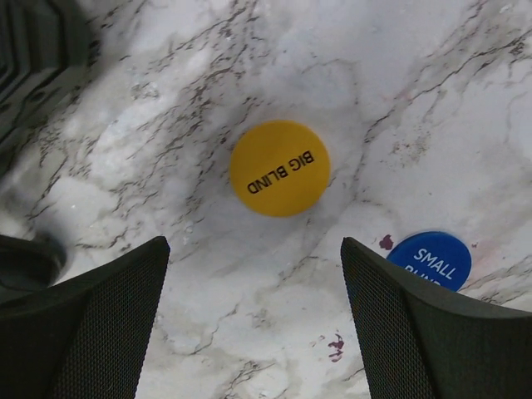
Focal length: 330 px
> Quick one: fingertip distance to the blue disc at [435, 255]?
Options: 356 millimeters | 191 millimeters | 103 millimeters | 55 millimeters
103 millimeters
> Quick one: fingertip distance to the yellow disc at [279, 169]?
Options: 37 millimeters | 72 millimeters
37 millimeters
